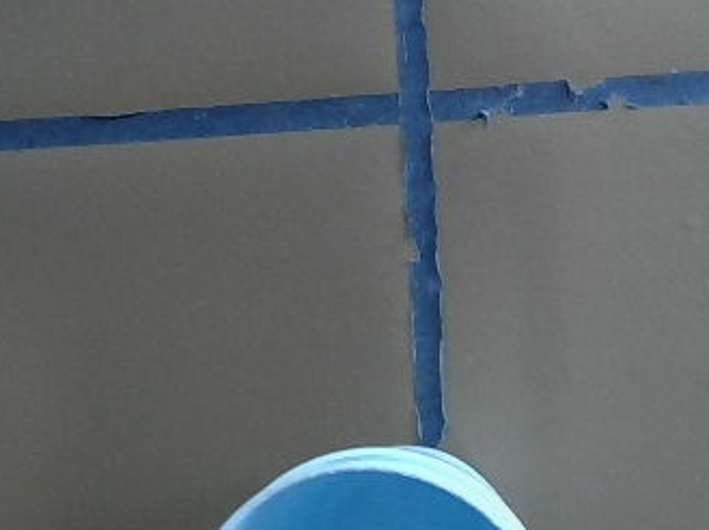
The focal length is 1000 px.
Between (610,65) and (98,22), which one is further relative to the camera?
(98,22)

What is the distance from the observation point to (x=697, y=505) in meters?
0.29

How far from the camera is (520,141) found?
29.9cm

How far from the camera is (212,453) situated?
30.8 centimetres

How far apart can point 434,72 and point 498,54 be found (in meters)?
0.02

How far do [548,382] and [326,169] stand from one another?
9.3 centimetres

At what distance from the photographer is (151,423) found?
31.1cm

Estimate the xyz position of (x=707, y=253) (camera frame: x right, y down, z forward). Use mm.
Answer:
(104, -3, 290)

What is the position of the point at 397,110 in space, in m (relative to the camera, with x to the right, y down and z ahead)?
(0.013, -0.047, 0.305)

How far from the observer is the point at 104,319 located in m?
0.32

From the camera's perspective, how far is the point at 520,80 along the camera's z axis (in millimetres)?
300

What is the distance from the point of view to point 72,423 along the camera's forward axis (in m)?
0.31

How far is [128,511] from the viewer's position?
0.31 meters

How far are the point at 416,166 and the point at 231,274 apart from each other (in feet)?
0.22

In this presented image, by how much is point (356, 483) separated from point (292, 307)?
2.21 inches

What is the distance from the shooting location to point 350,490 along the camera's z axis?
0.30m

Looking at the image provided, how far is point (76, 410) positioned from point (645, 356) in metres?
0.17

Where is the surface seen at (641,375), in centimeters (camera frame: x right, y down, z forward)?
(8.4, 3.3, 29.1)

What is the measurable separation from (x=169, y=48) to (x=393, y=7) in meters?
0.07
